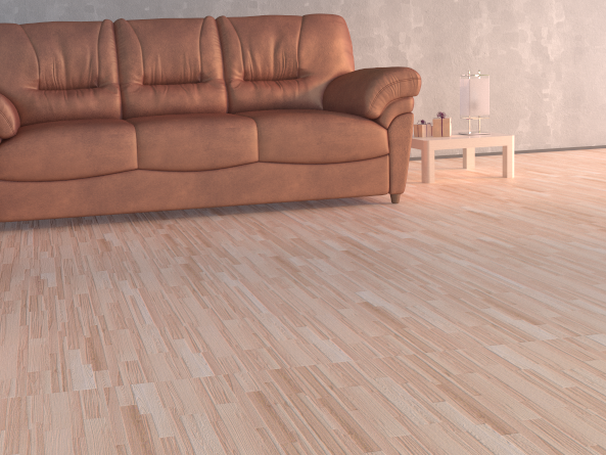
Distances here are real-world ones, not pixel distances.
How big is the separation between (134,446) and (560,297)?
57.5 inches

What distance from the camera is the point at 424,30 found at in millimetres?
6160

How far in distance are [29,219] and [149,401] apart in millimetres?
2240

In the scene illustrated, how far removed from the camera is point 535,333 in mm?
2339

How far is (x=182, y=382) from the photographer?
202 centimetres

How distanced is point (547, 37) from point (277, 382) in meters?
5.03

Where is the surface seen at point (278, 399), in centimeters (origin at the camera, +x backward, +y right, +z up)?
(-191, -5, -36)

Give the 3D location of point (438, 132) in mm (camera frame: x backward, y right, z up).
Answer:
(-5270, 775, 548)

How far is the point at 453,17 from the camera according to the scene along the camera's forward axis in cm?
620

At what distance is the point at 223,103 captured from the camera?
4688 mm

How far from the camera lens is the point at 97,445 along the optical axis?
1.69m

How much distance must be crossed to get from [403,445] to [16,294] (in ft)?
5.18

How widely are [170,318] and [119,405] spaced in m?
0.65

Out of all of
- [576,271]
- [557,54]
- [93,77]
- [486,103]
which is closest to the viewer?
[576,271]

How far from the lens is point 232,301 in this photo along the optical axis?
8.86 feet

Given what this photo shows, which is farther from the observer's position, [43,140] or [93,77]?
[93,77]

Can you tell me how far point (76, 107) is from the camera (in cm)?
445

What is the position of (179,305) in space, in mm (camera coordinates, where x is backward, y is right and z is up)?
(-2664, -365, -229)

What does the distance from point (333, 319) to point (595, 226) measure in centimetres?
167

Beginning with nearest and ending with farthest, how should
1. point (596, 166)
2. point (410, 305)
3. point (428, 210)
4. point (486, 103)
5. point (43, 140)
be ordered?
point (410, 305)
point (43, 140)
point (428, 210)
point (486, 103)
point (596, 166)

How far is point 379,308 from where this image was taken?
8.52 feet

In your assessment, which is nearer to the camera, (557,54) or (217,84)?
(217,84)

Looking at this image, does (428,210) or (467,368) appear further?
(428,210)
